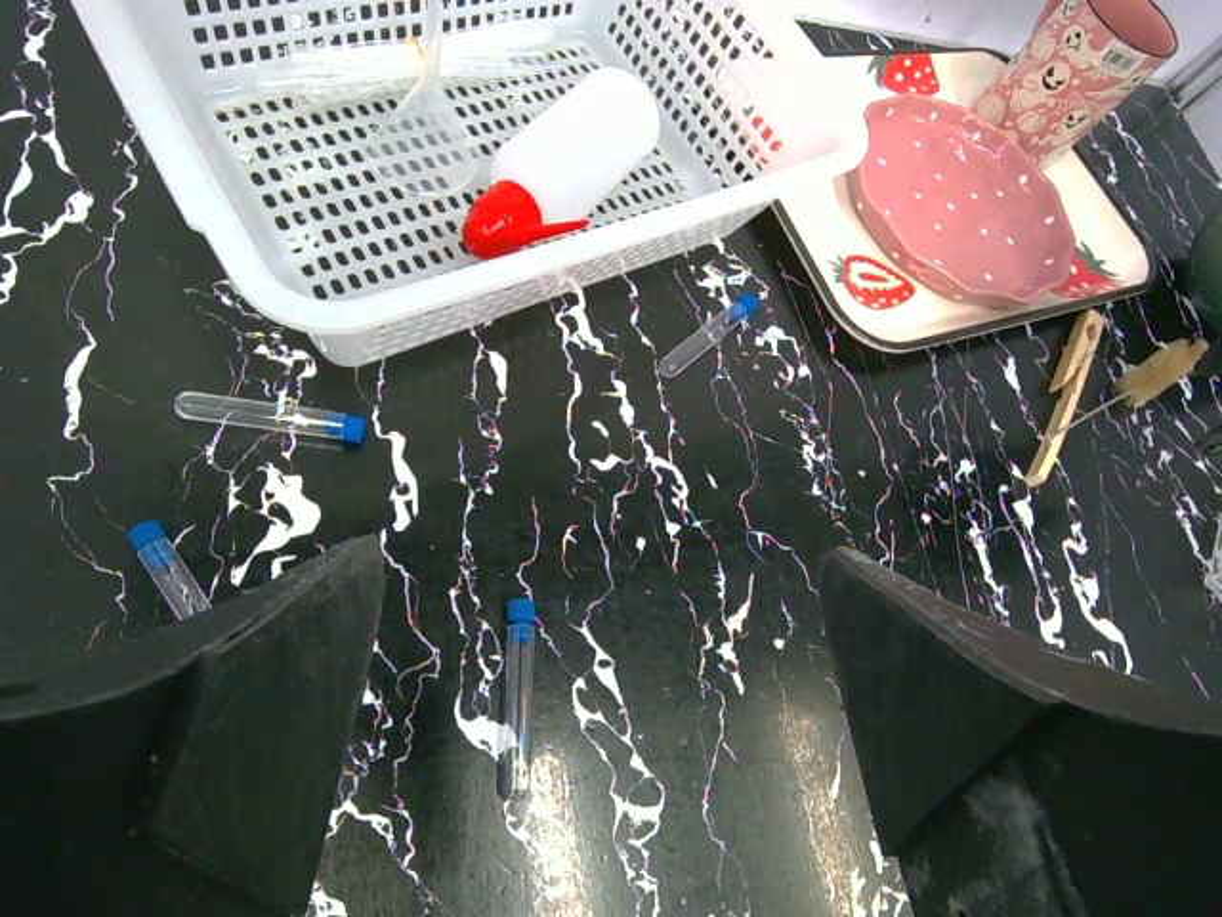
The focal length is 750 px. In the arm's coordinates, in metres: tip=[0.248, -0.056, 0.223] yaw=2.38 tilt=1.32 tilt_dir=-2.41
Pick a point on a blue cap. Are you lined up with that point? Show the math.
Blue cap: pixel (146, 533)
Spot straight below the gripper: (469, 701)
Error right in the image: about -0.144 m
Error up in the image: about 0.060 m
Image right, in the arm's axes = (cos(yaw), sin(yaw)) = (cos(2.38), sin(2.38)) = (-0.724, 0.690)
Image up, in the arm's axes = (-sin(yaw), cos(yaw)) = (-0.690, -0.724)
Move = error right * image right + error up * image up = -0.144 * (-0.724, 0.690) + 0.060 * (-0.690, -0.724) = (0.063, -0.143) m
Target = tip + move = (0.248, -0.056) + (0.063, -0.143) = (0.311, -0.199) m
Length of the move = sqrt(0.063^2 + (-0.143)^2) = 0.156 m
Lined up (within 0.02 m)? 0.156 >= 0.02, so no
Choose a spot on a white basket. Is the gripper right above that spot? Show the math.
White basket: pixel (346, 258)
Spot straight below the gripper: (469, 701)
Error right in the image: about -0.089 m
Error up in the image: about 0.226 m
Image right, in the arm's axes = (cos(yaw), sin(yaw)) = (cos(2.38), sin(2.38)) = (-0.724, 0.690)
Image up, in the arm's axes = (-sin(yaw), cos(yaw)) = (-0.690, -0.724)
Move = error right * image right + error up * image up = -0.089 * (-0.724, 0.690) + 0.226 * (-0.690, -0.724) = (-0.092, -0.225) m
Target = tip + move = (0.248, -0.056) + (-0.092, -0.225) = (0.156, -0.281) m
Length of the move = sqrt((-0.092)^2 + (-0.225)^2) = 0.243 m
Lined up (within 0.02 m)? 0.243 >= 0.02, so no
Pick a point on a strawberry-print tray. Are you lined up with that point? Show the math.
Strawberry-print tray: pixel (884, 306)
Spot straight below the gripper: (469, 701)
Error right in the image: about 0.257 m
Error up in the image: about 0.271 m
Image right, in the arm's axes = (cos(yaw), sin(yaw)) = (cos(2.38), sin(2.38)) = (-0.724, 0.690)
Image up, in the arm's axes = (-sin(yaw), cos(yaw)) = (-0.690, -0.724)
Move = error right * image right + error up * image up = 0.257 * (-0.724, 0.690) + 0.271 * (-0.690, -0.724) = (-0.373, -0.019) m
Target = tip + move = (0.248, -0.056) + (-0.373, -0.019) = (-0.125, -0.075) m
Length of the move = sqrt((-0.373)^2 + (-0.019)^2) = 0.373 m
Lined up (within 0.02 m)? 0.373 >= 0.02, so no
